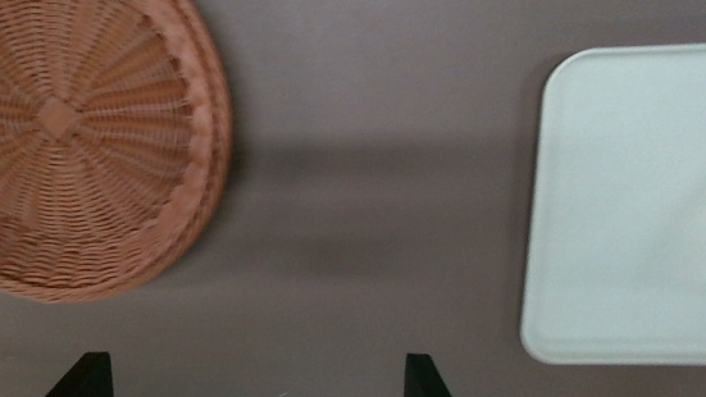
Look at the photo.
sideways move needed to align with the reddish-brown wicker basket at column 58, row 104?
18.3cm left
How far does the hand have to reach forward to get level with the reddish-brown wicker basket?
25.9cm
